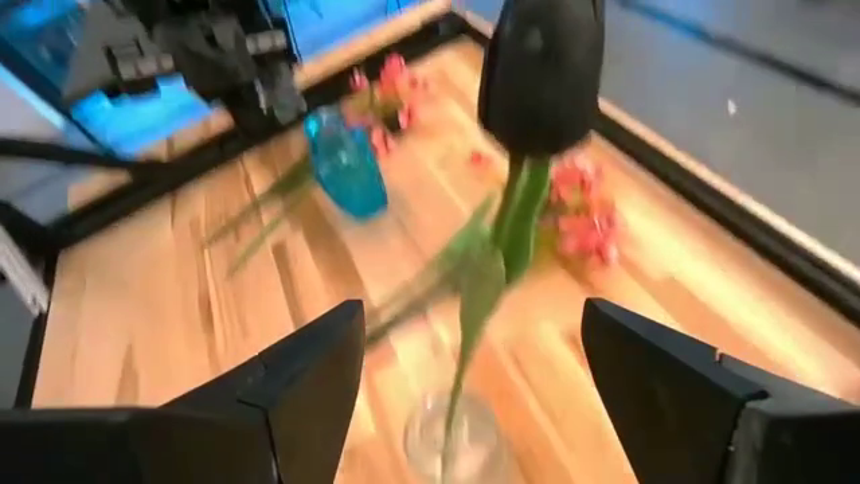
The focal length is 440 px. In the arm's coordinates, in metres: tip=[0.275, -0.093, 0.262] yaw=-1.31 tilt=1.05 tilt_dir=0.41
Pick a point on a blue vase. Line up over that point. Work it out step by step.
Blue vase: pixel (344, 163)
Going straight down, the gripper lands: below the picture
Offset right in the picture ≈ -0.159 m
Offset up in the picture ≈ 0.293 m
Picture right, in the arm's axes = (cos(yaw), sin(yaw)) = (cos(-1.31), sin(-1.31)) = (0.258, -0.966)
Picture up, in the arm's axes = (-sin(yaw), cos(yaw)) = (0.966, 0.258)
Move = offset right * picture right + offset up * picture up = -0.159 * (0.258, -0.966) + 0.293 * (0.966, 0.258) = (0.242, 0.229) m
Goal = tip + move = (0.275, -0.093) + (0.242, 0.229) = (0.517, 0.136) m
Length of the move = sqrt(0.242^2 + 0.229^2) = 0.333 m
Lined up already (within 0.02 m)? 0.333 >= 0.02, so no
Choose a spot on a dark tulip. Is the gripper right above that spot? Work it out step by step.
Dark tulip: pixel (544, 51)
Going straight down, the gripper lands: below the picture
Offset right in the picture ≈ 0.027 m
Offset up in the picture ≈ 0.054 m
Picture right, in the arm's axes = (cos(yaw), sin(yaw)) = (cos(-1.31), sin(-1.31)) = (0.258, -0.966)
Picture up, in the arm's axes = (-sin(yaw), cos(yaw)) = (0.966, 0.258)
Move = offset right * picture right + offset up * picture up = 0.027 * (0.258, -0.966) + 0.054 * (0.966, 0.258) = (0.059, -0.012) m
Goal = tip + move = (0.275, -0.093) + (0.059, -0.012) = (0.334, -0.105) m
Length of the move = sqrt(0.059^2 + (-0.012)^2) = 0.060 m
Lined up (within 0.02 m)? 0.060 >= 0.02, so no
